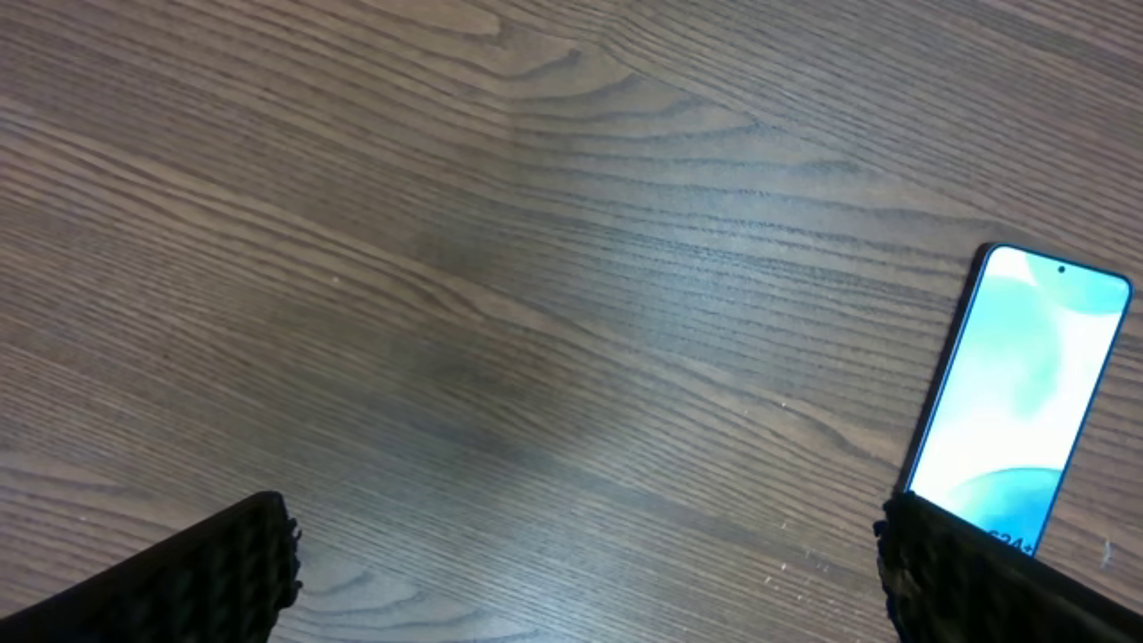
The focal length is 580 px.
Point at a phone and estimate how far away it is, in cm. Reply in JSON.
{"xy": [1042, 313], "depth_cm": 28.2}
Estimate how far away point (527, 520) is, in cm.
30.1
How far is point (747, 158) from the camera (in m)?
0.282
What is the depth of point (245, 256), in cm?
28.5
